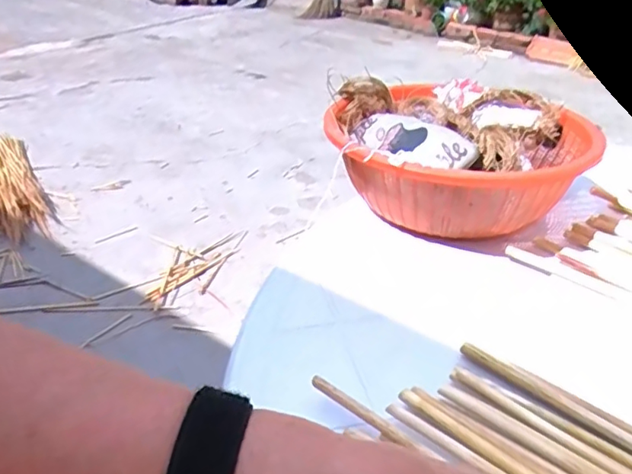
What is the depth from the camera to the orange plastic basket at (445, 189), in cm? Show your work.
Edge pixels: (324, 135), (607, 146)
Real span across the line of sight ≈ 28.4 cm
Span in pixels = √((607 − 324)² + (146 − 135)²) = 283 px
Focal length ≈ 570 px
Depth = focal length × real span ÷ span in pixels = 570 × 28.4 ÷ 283 = 57.2 cm
